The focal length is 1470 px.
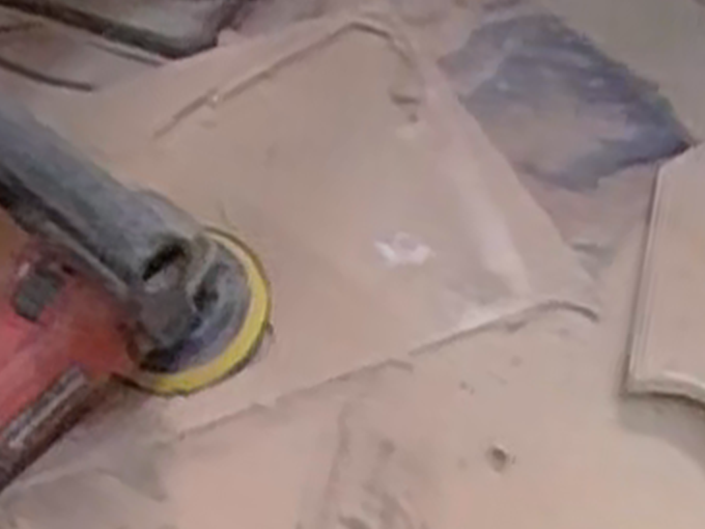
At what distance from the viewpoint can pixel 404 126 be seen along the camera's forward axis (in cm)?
86.3

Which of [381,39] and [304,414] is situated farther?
[381,39]

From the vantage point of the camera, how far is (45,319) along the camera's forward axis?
2.129ft

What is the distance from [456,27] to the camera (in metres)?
0.926

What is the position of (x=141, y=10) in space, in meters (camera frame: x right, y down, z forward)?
(-0.126, -0.151, 0.876)

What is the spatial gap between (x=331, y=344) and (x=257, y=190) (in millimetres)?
113

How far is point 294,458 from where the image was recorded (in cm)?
72.1

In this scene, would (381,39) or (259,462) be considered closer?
(259,462)

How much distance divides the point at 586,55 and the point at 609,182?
8.5 centimetres

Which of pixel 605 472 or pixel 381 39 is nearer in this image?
pixel 605 472

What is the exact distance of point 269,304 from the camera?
748 millimetres

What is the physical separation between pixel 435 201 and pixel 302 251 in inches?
3.21

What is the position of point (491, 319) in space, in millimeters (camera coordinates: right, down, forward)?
(71, 29, 773)

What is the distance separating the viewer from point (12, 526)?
67.3 centimetres

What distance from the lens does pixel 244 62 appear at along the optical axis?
2.835ft

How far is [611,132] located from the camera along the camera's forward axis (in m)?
0.857

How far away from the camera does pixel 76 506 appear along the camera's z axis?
0.687m

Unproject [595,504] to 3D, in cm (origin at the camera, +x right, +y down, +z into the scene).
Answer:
(11.3, 11.3, 69.9)

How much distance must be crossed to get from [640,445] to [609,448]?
0.015 m

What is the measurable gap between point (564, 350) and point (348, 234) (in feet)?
0.433

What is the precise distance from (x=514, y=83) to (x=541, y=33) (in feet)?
0.134
